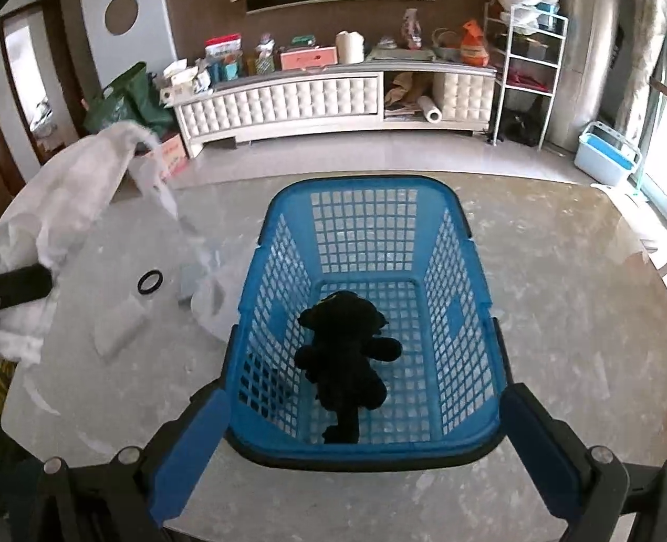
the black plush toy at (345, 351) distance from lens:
27.9 cm
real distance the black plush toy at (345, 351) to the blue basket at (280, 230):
12.7 cm
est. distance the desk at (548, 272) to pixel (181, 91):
171.7 cm
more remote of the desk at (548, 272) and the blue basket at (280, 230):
The desk
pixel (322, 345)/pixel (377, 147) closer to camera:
Pixel (322, 345)
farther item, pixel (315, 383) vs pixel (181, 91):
Pixel (181, 91)
